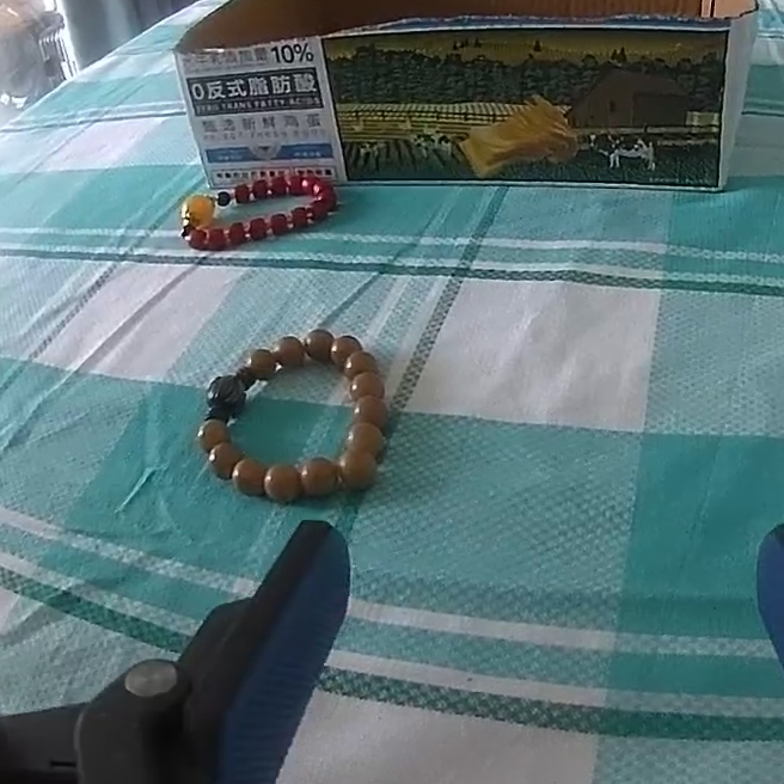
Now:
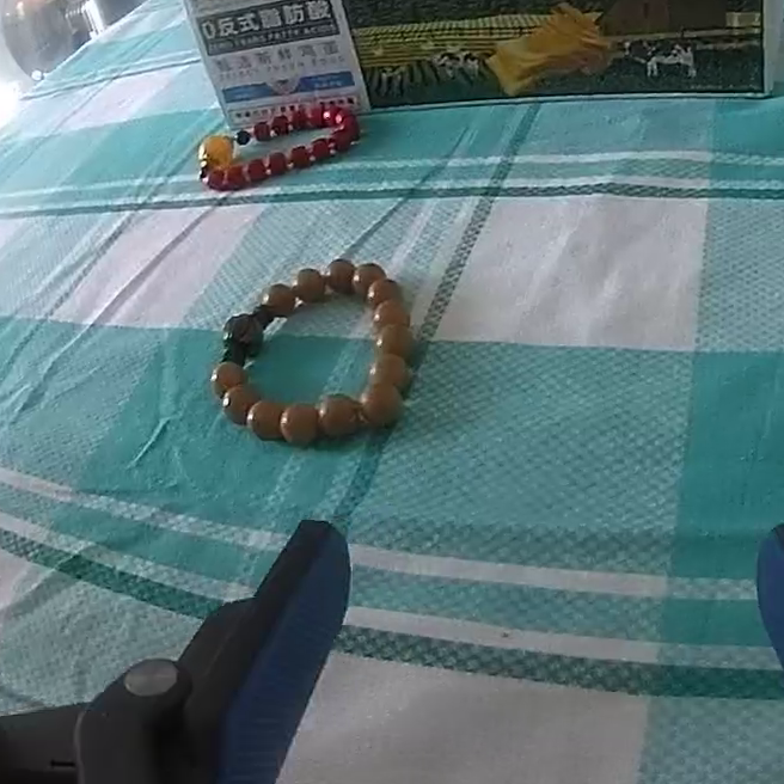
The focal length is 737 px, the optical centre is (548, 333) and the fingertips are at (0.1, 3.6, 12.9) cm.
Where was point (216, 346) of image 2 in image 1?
[200, 403]
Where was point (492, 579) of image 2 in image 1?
[458, 630]
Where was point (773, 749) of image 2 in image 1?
[708, 783]
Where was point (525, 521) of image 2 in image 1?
[488, 580]
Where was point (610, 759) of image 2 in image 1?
out of view
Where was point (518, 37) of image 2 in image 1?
[490, 124]
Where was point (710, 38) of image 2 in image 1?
[670, 135]
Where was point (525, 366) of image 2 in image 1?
[489, 439]
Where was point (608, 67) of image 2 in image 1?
[574, 157]
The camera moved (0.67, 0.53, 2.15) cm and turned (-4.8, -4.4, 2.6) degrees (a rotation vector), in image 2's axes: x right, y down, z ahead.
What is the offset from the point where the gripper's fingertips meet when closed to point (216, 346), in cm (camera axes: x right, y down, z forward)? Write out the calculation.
In image 1: (200, 403)
Lens distortion: too large to triangulate
Depth by eye ≈ 22.8 cm
Right of the camera ≈ -11.1 cm
Down from the camera ≈ 0.4 cm
Offset = (right, down, depth) - fingertips = (-11.1, 0.4, 22.8) - (0.1, 3.6, 12.9) = (-11.2, -3.2, 9.9) cm
Between the fingers? no
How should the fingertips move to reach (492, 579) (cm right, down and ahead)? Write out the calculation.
In image 1: (458, 630)
Lens distortion: too large to triangulate
Depth by eye ≈ 16.0 cm
Right of the camera ≈ -1.3 cm
Down from the camera ≈ 5.5 cm
Offset = (right, down, depth) - fingertips = (-1.3, 5.5, 16.0) - (0.1, 3.6, 12.9) = (-1.4, 1.9, 3.1) cm
Between the fingers? no
